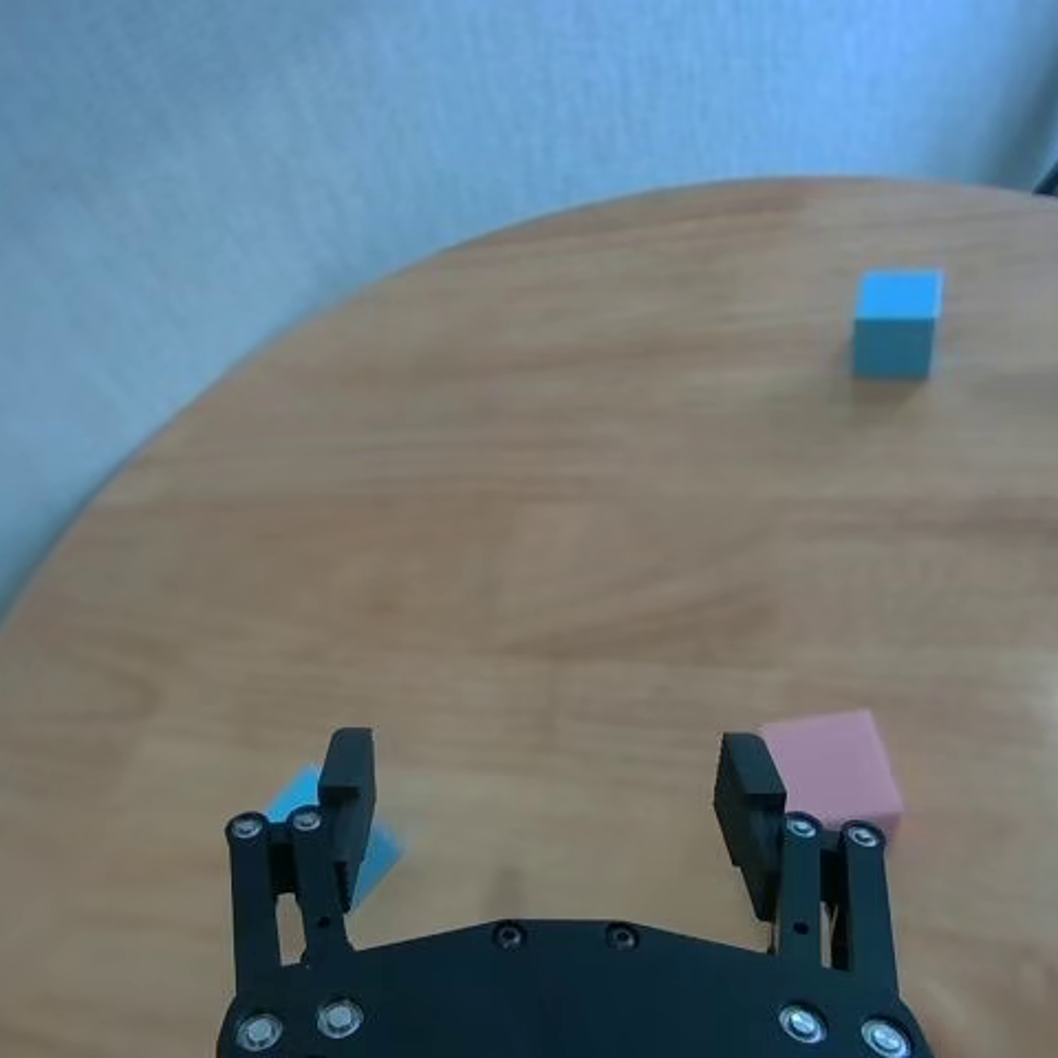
1. From end to end, how long is the light blue cube located at x=895, y=314? I need it in cm. Just the number.
4.2
2. Looking at the light blue cube located at x=895, y=314, how wide is it? I need it in cm. Just the number.
2.9
3. I want to know how far the light blue cube located at x=895, y=314 is from the camera. I need it in cm. Just the number.
33.3
